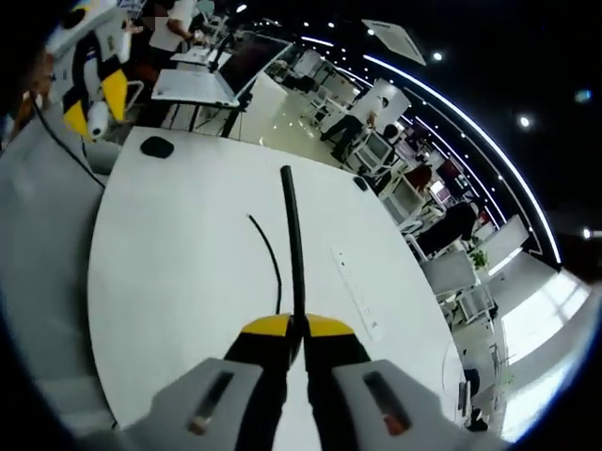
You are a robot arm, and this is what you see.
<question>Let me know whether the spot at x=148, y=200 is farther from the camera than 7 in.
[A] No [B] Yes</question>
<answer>B</answer>
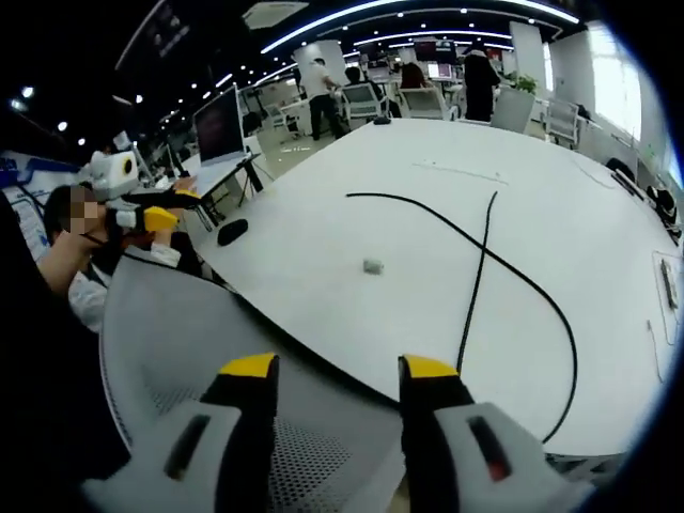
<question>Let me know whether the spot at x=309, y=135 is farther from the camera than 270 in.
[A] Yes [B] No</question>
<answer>B</answer>
